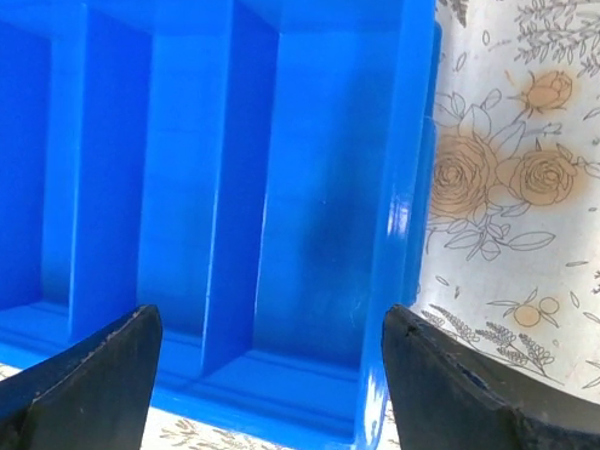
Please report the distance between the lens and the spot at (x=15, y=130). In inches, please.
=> 12.7 inches.
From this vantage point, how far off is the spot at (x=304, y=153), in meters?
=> 0.288 meters.
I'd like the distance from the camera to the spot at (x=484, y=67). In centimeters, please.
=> 26.3 centimeters.
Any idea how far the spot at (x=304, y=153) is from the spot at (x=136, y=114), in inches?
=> 4.1 inches.
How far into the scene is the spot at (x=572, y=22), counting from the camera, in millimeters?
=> 250 millimeters.
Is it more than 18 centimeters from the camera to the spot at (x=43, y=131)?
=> Yes.
